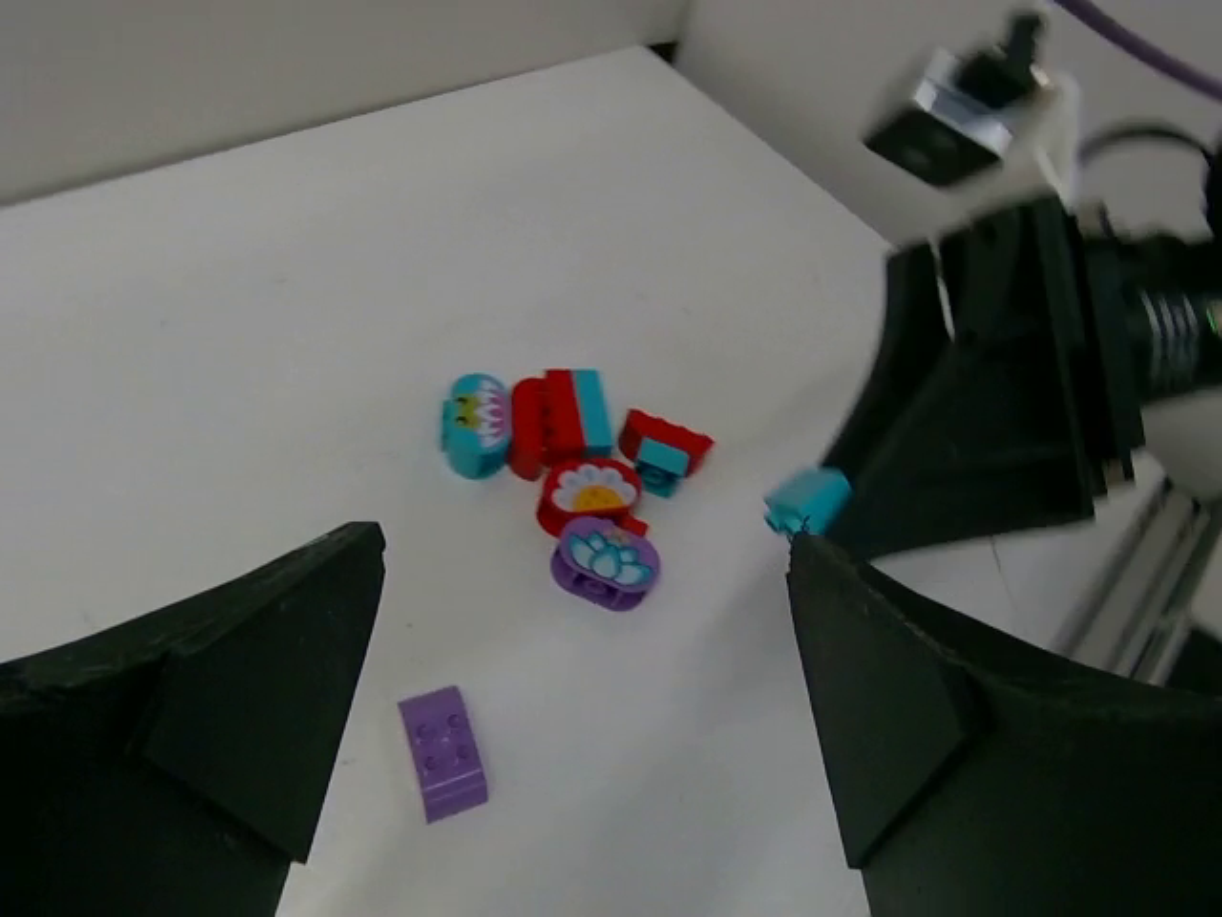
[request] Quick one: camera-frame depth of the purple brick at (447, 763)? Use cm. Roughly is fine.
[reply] Approximately 37 centimeters.
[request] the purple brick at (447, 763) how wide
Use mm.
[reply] About 30 millimeters, judging by the image.
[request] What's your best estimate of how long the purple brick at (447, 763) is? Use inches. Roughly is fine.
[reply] Probably 2 inches.
